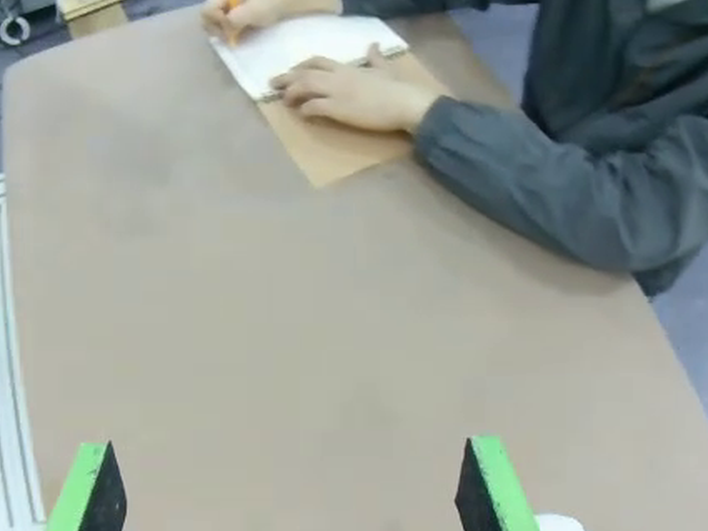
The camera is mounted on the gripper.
So how far away from us is the point at x=110, y=198 in this picture (m)? It's roughly 0.596 metres from the lens.
Which object has the greater depth, the point at x=438, y=10 or the point at x=287, y=520? Probably the point at x=438, y=10.
From where this photo was taken, how far away is the point at x=568, y=102 (m)? Maybe 0.713 metres.
I need to know: is the point at x=339, y=513 nearer the camera than the point at x=567, y=153 is? Yes
Estimate depth: the point at x=417, y=495. (in m) Roughly 0.462 metres from the viewpoint.
